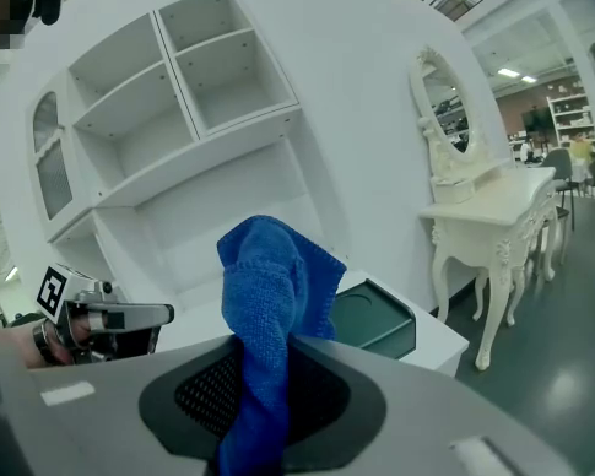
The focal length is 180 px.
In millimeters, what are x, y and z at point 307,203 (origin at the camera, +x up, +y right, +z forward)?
(144, 41, 760)

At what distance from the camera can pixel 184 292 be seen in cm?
69.8

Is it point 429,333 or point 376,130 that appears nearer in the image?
point 429,333

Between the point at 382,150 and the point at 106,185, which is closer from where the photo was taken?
the point at 106,185

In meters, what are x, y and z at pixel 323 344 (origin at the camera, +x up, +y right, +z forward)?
(-0.055, 0.015, 0.090)

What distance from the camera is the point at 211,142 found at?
0.44 meters

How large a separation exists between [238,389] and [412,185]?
1.03m

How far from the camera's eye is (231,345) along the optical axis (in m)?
0.08

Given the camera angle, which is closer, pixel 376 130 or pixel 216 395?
pixel 216 395

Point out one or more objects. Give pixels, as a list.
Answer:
- cloth (270, 303)

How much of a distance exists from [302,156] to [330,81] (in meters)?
0.44

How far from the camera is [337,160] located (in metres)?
0.77

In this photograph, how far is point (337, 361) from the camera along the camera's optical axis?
7.0cm

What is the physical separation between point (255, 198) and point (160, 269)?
50.7 centimetres

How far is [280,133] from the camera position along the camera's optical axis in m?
0.60

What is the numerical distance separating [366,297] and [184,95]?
0.67m

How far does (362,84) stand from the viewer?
0.72 meters

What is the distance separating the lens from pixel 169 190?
2.116 ft
